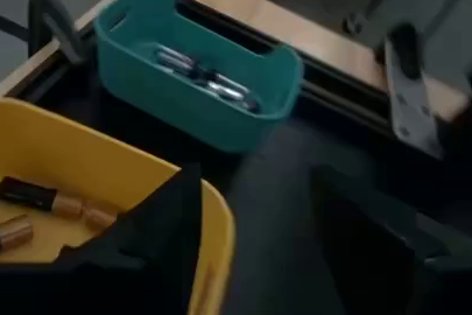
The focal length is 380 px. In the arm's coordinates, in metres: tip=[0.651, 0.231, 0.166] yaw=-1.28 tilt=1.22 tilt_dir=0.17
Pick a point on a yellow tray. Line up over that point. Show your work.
Yellow tray: at (9, 111)
Spot straight below the gripper: below the image
Gap right in the image ≈ -0.103 m
Gap up in the image ≈ 0.082 m
Image right, in the arm's axes = (cos(yaw), sin(yaw)) = (cos(-1.28), sin(-1.28)) = (0.287, -0.958)
Image up, in the arm's axes = (-sin(yaw), cos(yaw)) = (0.958, 0.287)
Move = gap right · image right + gap up · image up = -0.103 · (0.287, -0.958) + 0.082 · (0.958, 0.287) = (0.049, 0.122) m
Goal = tip + move = (0.651, 0.231) + (0.049, 0.122) = (0.700, 0.353) m
Length of the move = √(0.049² + 0.122²) = 0.131 m
Already lined up (within 0.02 m)? 0.131 ≥ 0.02, so no
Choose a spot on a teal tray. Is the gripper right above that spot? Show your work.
Teal tray: at (183, 105)
Spot straight below the gripper: below the image
Gap right in the image ≈ -0.008 m
Gap up in the image ≈ 0.138 m
Image right, in the arm's axes = (cos(yaw), sin(yaw)) = (cos(-1.28), sin(-1.28)) = (0.287, -0.958)
Image up, in the arm's axes = (-sin(yaw), cos(yaw)) = (0.958, 0.287)
Move = gap right · image right + gap up · image up = -0.008 · (0.287, -0.958) + 0.138 · (0.958, 0.287) = (0.130, 0.047) m
Goal = tip + move = (0.651, 0.231) + (0.130, 0.047) = (0.781, 0.278) m
Length of the move = √(0.130² + 0.047²) = 0.138 m
Lined up (within 0.02 m)? 0.138 ≥ 0.02, so no
